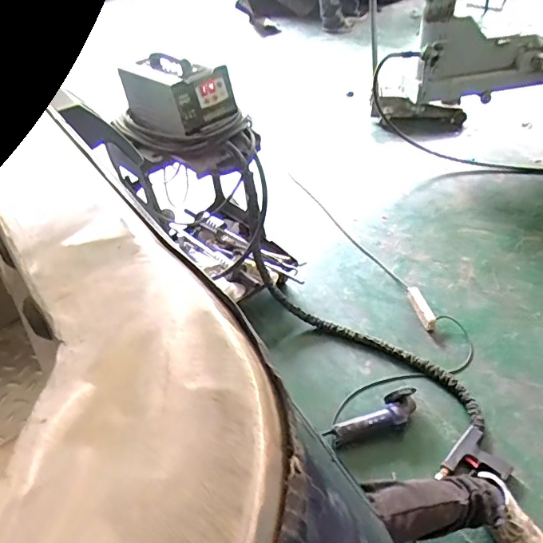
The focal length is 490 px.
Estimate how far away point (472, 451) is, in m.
1.367
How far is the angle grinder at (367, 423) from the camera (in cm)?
149.4
